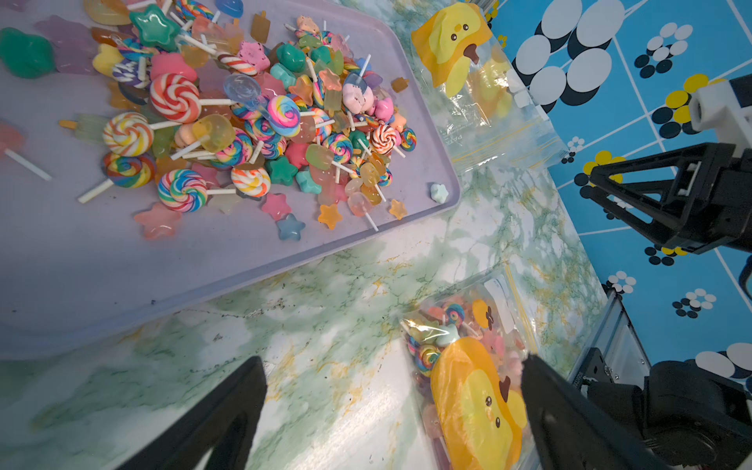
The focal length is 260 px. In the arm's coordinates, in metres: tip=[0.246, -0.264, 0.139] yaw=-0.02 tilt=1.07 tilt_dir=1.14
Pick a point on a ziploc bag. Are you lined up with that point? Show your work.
Ziploc bag: at (471, 335)
Going straight down, the gripper lands at: (285, 366)
Error right in the image ≈ 0.167 m
Error up in the image ≈ 0.024 m
Image right, in the arm's axes = (cos(yaw), sin(yaw)) = (cos(-0.02), sin(-0.02)) = (1.000, -0.020)
Image up, in the arm's axes = (-sin(yaw), cos(yaw)) = (0.020, 1.000)
Move = error right × image right + error up × image up = 0.167 × (1.000, -0.020) + 0.024 × (0.020, 1.000) = (0.167, 0.021) m
New position = tip + move = (0.246, -0.264) + (0.167, 0.021) = (0.413, -0.243) m
Length of the move = √(0.167² + 0.021²) = 0.168 m
Lined up (within 0.02 m)? 0.168 ≥ 0.02, so no
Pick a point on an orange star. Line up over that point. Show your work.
Orange star: at (330, 216)
Going straight down, the gripper lands at: (285, 366)
Error right in the image ≈ 0.017 m
Error up in the image ≈ 0.112 m
Image right, in the arm's axes = (cos(yaw), sin(yaw)) = (cos(-0.02), sin(-0.02)) = (1.000, -0.020)
Image up, in the arm's axes = (-sin(yaw), cos(yaw)) = (0.020, 1.000)
Move = error right × image right + error up × image up = 0.017 × (1.000, -0.020) + 0.112 × (0.020, 1.000) = (0.019, 0.112) m
New position = tip + move = (0.246, -0.264) + (0.019, 0.112) = (0.265, -0.152) m
Length of the move = √(0.019² + 0.112²) = 0.114 m
Lined up already (within 0.02 m)? 0.114 ≥ 0.02, so no
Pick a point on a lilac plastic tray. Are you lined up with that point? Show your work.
Lilac plastic tray: at (84, 278)
Going straight down, the gripper lands at: (285, 366)
Error right in the image ≈ -0.116 m
Error up in the image ≈ 0.041 m
Image right, in the arm's axes = (cos(yaw), sin(yaw)) = (cos(-0.02), sin(-0.02)) = (1.000, -0.020)
Image up, in the arm's axes = (-sin(yaw), cos(yaw)) = (0.020, 1.000)
Move = error right × image right + error up × image up = -0.116 × (1.000, -0.020) + 0.041 × (0.020, 1.000) = (-0.115, 0.043) m
New position = tip + move = (0.246, -0.264) + (-0.115, 0.043) = (0.131, -0.221) m
Length of the move = √((-0.115)² + 0.043²) = 0.123 m
Lined up (within 0.02 m)? 0.123 ≥ 0.02, so no
